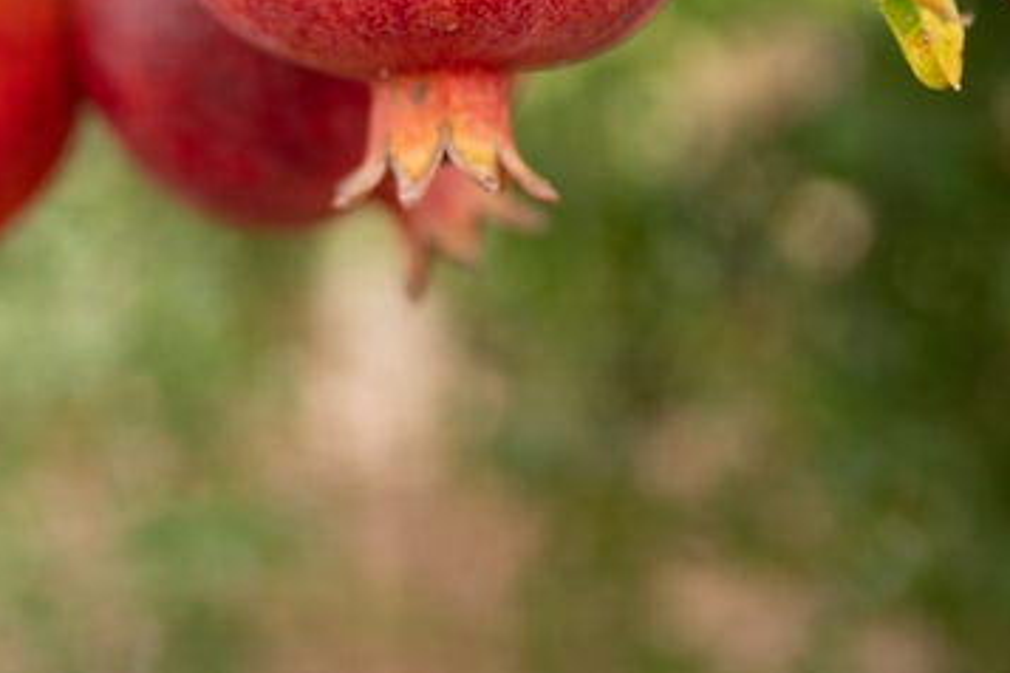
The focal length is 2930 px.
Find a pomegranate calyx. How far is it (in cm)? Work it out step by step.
Position in the image: (439, 137)
Edge pixels: (366, 145), (510, 128)
Span in the image = √((510 − 366)² + (145 − 128)²) = 145 px
Physical span ≈ 2.4 cm
Depth = focal length × physical span ÷ span in the image = 2930 × 2.4 ÷ 145 = 48.5 cm
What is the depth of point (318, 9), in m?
0.471
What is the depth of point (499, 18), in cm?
46.8
